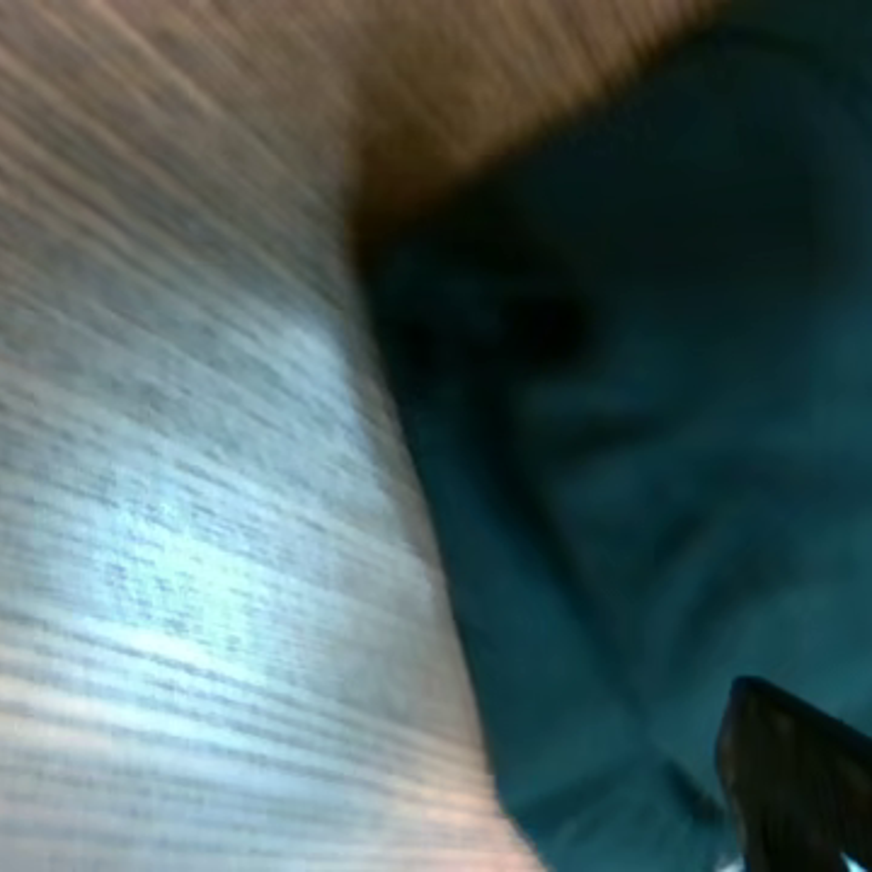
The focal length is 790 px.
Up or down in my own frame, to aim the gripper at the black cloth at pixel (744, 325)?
up
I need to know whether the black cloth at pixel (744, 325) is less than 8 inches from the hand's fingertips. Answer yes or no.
yes
